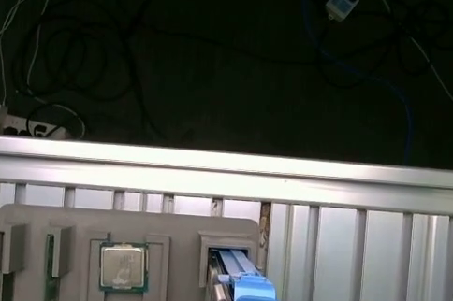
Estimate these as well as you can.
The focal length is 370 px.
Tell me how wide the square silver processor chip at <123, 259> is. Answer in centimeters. 3.3cm.
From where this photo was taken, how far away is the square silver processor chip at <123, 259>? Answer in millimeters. 278mm.
